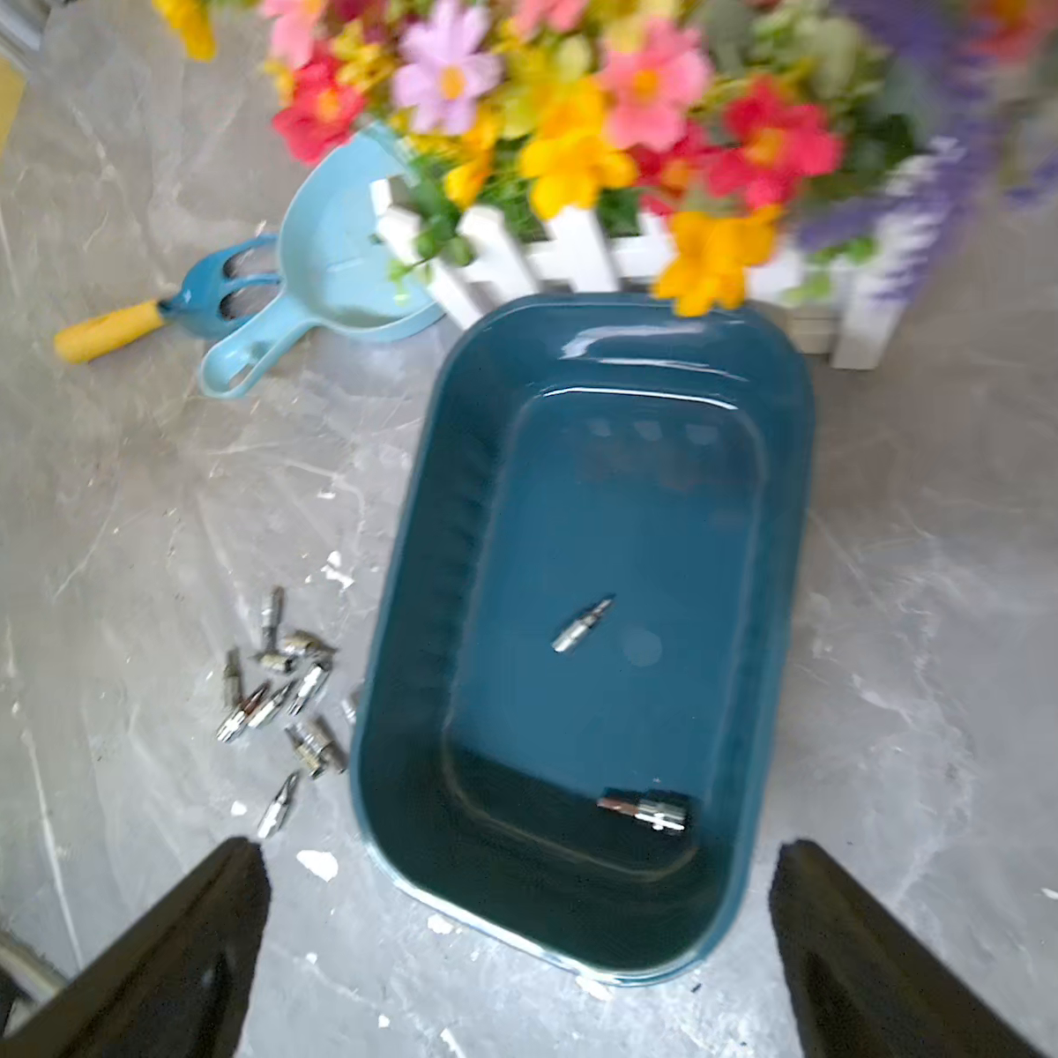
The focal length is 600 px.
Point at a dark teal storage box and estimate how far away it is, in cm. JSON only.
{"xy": [405, 642], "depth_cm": 29.0}
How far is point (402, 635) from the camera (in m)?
0.287
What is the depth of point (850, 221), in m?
0.141
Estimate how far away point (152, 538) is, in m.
0.421
